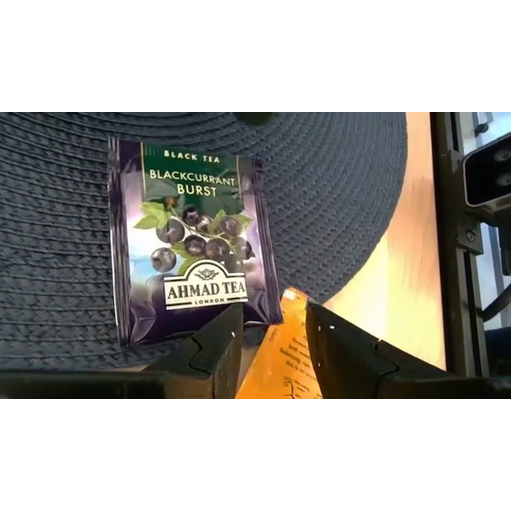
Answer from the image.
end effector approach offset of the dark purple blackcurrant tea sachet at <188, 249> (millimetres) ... 9
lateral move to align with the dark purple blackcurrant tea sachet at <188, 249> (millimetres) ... 31 left
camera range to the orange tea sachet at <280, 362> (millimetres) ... 114
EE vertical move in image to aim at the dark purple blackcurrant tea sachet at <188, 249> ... up
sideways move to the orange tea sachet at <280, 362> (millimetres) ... 6 right
